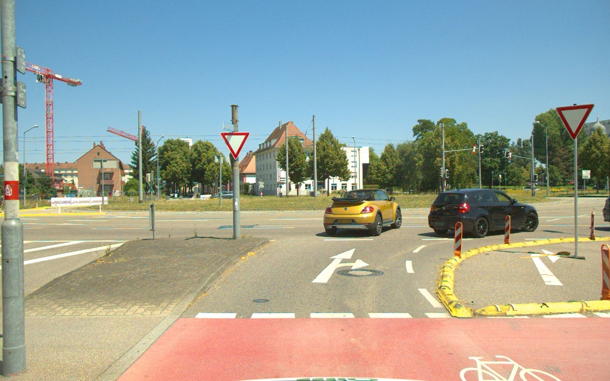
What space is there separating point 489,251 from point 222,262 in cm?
626

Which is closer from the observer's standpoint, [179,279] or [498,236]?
[179,279]

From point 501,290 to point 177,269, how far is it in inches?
210

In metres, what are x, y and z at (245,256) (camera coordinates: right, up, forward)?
(-1.44, -1.45, 11.37)

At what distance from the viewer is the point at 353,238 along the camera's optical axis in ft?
50.7

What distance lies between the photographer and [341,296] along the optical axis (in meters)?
7.24

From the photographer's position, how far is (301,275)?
8977mm

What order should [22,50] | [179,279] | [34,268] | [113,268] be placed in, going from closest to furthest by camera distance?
[22,50] < [179,279] < [113,268] < [34,268]

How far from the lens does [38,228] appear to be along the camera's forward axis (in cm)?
2218

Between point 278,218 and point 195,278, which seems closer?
point 195,278

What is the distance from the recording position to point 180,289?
735 centimetres

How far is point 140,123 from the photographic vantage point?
49.4 m

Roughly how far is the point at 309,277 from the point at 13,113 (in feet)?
18.2

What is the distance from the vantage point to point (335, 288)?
782 centimetres

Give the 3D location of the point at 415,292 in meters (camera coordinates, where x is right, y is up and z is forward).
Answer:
(1.52, -1.45, 7.40)

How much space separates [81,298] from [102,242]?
9348 millimetres

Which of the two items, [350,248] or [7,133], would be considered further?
[350,248]

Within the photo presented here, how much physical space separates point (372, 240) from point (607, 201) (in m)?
8.92

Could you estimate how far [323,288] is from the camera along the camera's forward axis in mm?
7964

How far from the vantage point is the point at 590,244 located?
13.1m

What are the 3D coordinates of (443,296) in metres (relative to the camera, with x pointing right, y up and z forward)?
(1.86, -1.44, 7.14)

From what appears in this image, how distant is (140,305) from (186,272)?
1.90 m

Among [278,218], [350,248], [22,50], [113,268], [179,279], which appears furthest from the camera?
[278,218]
